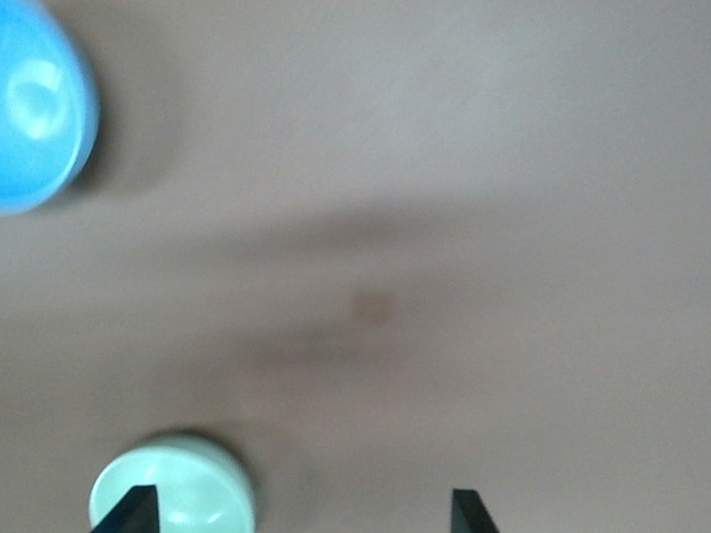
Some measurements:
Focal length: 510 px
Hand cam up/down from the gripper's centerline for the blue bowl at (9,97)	up
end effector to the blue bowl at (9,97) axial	20 cm
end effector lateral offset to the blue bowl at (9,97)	left 21 cm
